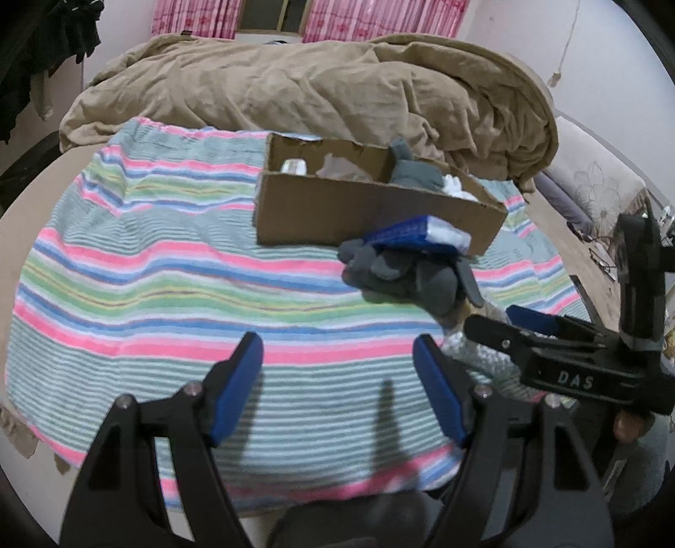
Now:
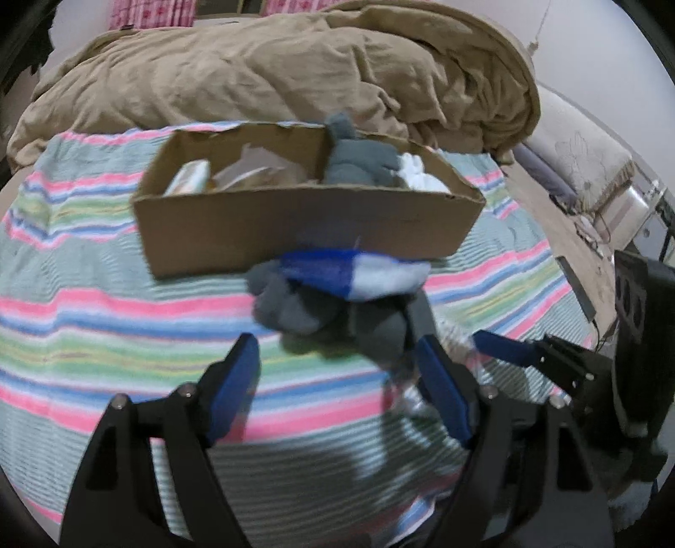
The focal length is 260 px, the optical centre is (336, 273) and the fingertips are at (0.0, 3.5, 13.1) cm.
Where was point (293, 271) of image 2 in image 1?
[378, 240]
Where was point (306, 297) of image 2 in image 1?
[389, 258]
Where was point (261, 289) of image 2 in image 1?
[349, 258]
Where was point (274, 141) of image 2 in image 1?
[351, 154]
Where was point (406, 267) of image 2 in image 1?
[458, 231]
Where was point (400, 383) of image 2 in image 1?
[448, 335]
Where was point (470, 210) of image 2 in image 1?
[497, 218]
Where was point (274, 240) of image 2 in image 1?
[356, 226]
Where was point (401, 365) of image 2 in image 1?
[449, 321]
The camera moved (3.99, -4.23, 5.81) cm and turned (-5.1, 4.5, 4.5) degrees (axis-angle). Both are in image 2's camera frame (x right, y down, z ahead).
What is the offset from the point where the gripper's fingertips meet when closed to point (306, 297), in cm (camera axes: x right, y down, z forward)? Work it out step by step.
Match in image 1: (389, 258)
Lens distortion: small
Corrected for the turn = (389, 258) rotated by (5.1, -4.5, -4.5) degrees = (366, 232)
Disparity in y = 232 − 297 = -65 px
Pixels from centre = 232 − 273 = -41 px
Depth = (focal length × move down − pixels from centre × move ahead) / disparity = (260 × (-4.23) − (-41) × 5.81) / (-65) = (-1099.8 − (-238.21)) / (-65) = -861.59 / (-65) = 13.3 cm
Right of the camera = (x − centre x) × depth / focal length = (306 − 336) × 13.3 / 260 = -1.5 cm
Down from the camera = (y − centre y) × depth / focal length = (297 − 273) × 13.3 / 260 = 1.2 cm
From the fingertips = (right, down, depth) − fingertips = (-1.5, 1.2, 13.3) − (0.0, 3.5, 13.1) = (-1.5, -2.3, 0.2) cm
Would the fingertips close on that exact spot? no
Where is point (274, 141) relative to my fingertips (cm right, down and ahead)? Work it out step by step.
Match in image 1: (351, 154)
Lens distortion: too large to triangulate
Depth by eye ≈ 21.4 cm
Right of the camera ≈ -5.8 cm
Down from the camera ≈ -12.2 cm
From the fingertips = (right, down, depth) − fingertips = (-5.8, -12.2, 21.4) − (0.0, 3.5, 13.1) = (-5.8, -15.7, 8.3) cm
Would the fingertips close on that exact spot? no
